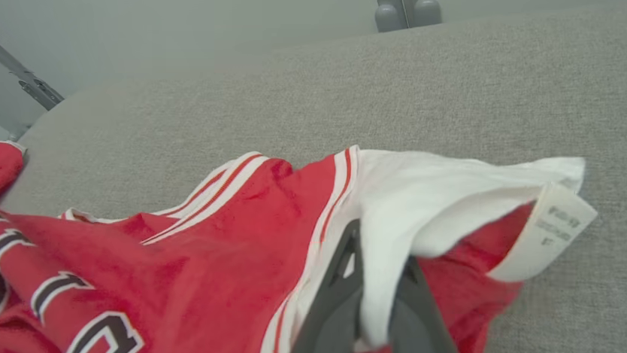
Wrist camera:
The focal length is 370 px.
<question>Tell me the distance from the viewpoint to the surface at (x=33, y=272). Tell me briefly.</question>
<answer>About 15.9cm.</answer>
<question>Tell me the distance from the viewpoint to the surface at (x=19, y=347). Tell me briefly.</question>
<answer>About 15.8cm.</answer>
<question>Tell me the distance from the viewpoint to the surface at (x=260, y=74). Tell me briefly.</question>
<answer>About 35.5cm.</answer>
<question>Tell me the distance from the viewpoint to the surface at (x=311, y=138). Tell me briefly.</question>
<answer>About 26.3cm.</answer>
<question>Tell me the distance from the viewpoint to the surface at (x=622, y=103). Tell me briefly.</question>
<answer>About 18.4cm.</answer>
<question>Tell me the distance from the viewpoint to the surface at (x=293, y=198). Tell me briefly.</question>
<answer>About 21.6cm.</answer>
